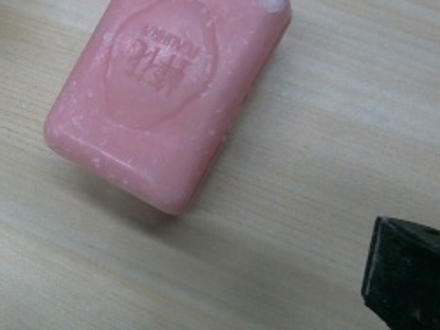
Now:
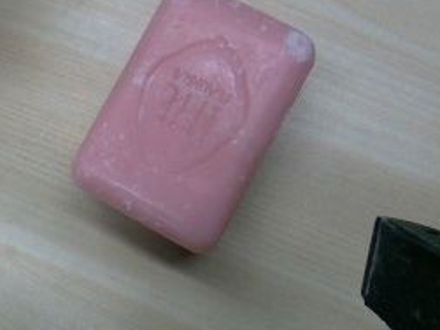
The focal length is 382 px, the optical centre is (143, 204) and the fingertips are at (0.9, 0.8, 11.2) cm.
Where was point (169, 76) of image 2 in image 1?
[137, 32]
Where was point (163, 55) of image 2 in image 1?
[132, 12]
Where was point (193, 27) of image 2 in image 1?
out of view
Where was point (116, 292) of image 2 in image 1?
[94, 260]
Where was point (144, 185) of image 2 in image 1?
[111, 141]
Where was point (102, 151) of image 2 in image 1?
[71, 110]
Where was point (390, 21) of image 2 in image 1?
out of view
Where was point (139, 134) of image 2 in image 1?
[107, 90]
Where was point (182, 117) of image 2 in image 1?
[150, 72]
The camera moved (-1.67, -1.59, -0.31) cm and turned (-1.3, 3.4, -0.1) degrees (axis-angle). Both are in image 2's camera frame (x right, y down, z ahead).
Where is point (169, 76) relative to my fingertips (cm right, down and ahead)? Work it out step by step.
Same point in image 1: (137, 32)
Lens distortion: small
Without the rotation = (137, 32) rotated by (1.3, -3.4, 0.1) degrees = (114, 21)
Parallax in x = 114 - 169 = -55 px
Pixels from centre = 114 - 143 = -29 px
Depth = (focal length * move right - pixels from centre * move ahead) / parallax = (382 * (-1.67) - (-29) * (-0.31)) / (-55) = (-637.94 - 8.99) / (-55) = -646.93 / (-55) = 11.8 cm
Right of the camera = (x - centre x) * depth / focal length = (169 - 143) * 11.8 / 382 = 0.8 cm
Down from the camera = (y - centre y) * depth / focal length = (76 - 204) * 11.8 / 382 = -4.0 cm
From the fingertips = (right, down, depth) - fingertips = (0.8, -4.0, 11.8) - (0.9, 0.8, 11.2) = (-0.1, -4.8, 0.6) cm
Between the fingers? no
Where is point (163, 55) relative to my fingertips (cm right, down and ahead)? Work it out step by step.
Same point in image 1: (132, 12)
Lens distortion: small
Without the rotation = (132, 12) rotated by (1.3, -3.4, 0.1) degrees = (109, 0)
Parallax in y = 0 - 55 = -55 px
Pixels from centre = 0 - 204 = -204 px
Depth = (focal length * move down - pixels from centre * move ahead) / parallax = (382 * (-1.59) - (-204) * (-0.31)) / (-55) = (-607.38 - 63.24) / (-55) = -670.62 / (-55) = 12.2 cm
Right of the camera = (x - centre x) * depth / focal length = (163 - 143) * 12.2 / 382 = 0.6 cm
Down from the camera = (y - centre y) * depth / focal length = (55 - 204) * 12.2 / 382 = -4.8 cm
From the fingertips = (right, down, depth) - fingertips = (0.6, -4.8, 12.2) - (0.9, 0.8, 11.2) = (-0.3, -5.6, 1.0) cm
Between the fingers? no
